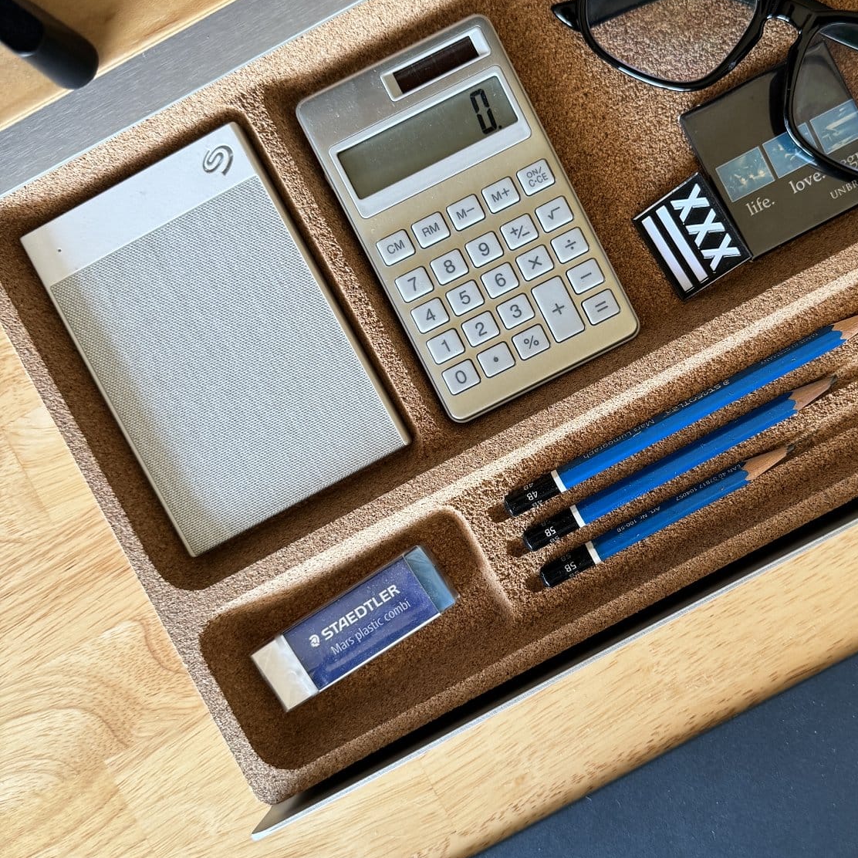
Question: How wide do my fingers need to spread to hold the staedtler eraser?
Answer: 0.02 m

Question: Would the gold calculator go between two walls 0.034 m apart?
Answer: no

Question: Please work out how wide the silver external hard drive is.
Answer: 0.08 m

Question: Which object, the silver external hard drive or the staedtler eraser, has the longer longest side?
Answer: the silver external hard drive

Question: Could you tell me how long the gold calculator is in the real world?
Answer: 0.11 m

